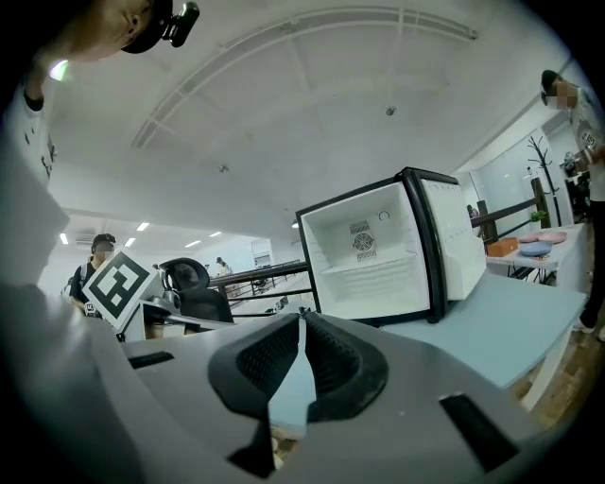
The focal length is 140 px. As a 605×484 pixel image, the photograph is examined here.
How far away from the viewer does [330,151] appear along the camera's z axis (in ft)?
9.584

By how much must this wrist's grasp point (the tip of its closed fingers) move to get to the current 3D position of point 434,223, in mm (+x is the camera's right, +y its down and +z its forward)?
(359, -108, 197)

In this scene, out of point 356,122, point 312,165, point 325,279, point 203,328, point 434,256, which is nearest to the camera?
point 203,328

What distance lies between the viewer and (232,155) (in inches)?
94.09

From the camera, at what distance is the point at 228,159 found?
2414 millimetres

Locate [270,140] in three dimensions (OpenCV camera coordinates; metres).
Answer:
(-0.649, -2.049, 2.423)

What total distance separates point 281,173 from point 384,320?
3.571 m

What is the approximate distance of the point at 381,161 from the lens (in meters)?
2.854

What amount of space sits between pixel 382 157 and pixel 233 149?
325.9 centimetres

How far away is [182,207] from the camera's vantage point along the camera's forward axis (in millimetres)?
2500

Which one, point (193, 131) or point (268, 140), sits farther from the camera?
point (268, 140)

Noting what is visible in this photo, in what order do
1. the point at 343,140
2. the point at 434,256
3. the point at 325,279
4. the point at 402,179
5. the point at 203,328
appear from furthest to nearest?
the point at 343,140
the point at 325,279
the point at 402,179
the point at 434,256
the point at 203,328

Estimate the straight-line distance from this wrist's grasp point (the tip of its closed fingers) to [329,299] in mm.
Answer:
492

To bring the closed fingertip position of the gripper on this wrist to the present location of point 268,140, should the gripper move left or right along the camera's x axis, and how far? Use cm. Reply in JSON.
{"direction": "left", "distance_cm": 67.8}

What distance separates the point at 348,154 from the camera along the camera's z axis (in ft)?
9.984

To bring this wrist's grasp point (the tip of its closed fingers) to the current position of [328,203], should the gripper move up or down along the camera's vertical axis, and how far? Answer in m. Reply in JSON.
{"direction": "up", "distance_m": 0.192}

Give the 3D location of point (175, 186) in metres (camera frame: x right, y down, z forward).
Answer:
(-2.479, -1.107, 2.098)

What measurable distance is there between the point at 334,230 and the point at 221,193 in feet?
10.507

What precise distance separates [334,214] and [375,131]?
3.303 m

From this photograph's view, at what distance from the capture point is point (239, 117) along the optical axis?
1829 millimetres

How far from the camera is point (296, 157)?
9.630ft

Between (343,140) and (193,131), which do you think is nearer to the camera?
(193,131)

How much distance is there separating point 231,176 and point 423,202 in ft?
10.928

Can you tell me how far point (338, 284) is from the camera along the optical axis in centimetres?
65.7

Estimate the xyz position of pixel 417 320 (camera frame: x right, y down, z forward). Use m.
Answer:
(0.367, 0.249, 0.355)

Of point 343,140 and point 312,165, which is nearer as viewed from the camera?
point 343,140

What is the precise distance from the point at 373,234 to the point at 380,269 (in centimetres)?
15.7
